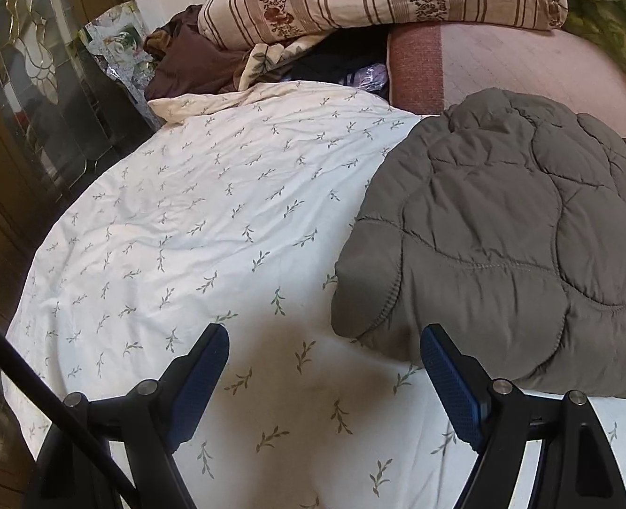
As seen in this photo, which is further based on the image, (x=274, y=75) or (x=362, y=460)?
(x=274, y=75)

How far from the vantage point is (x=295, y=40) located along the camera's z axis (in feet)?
1.604

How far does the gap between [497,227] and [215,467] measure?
0.789 ft

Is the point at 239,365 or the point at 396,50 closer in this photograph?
the point at 239,365

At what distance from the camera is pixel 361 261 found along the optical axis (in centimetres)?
15.0

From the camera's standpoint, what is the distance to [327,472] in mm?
151

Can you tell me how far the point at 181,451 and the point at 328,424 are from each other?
0.373ft

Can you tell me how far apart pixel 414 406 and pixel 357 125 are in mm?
400

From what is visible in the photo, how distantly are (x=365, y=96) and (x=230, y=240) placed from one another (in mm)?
369

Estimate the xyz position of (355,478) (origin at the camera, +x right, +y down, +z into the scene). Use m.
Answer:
(0.026, 0.146, 0.145)

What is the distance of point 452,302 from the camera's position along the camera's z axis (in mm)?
124

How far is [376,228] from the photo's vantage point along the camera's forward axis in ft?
0.532

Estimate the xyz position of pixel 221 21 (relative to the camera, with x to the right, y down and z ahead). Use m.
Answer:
(-0.206, -0.501, 0.451)

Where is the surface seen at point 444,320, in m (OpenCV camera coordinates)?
(0.061, 0.031, 0.122)

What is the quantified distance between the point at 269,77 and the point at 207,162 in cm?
25.8

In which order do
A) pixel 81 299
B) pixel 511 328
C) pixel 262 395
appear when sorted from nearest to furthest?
1. pixel 511 328
2. pixel 262 395
3. pixel 81 299

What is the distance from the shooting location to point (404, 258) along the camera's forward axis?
0.470 feet

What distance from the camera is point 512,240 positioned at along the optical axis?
0.426 feet

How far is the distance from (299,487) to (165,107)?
25.64 inches

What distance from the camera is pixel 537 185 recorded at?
0.145 meters

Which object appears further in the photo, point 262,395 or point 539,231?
point 262,395

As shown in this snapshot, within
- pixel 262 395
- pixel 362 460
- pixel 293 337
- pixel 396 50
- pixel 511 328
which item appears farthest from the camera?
pixel 396 50

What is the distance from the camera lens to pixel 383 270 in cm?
14.3
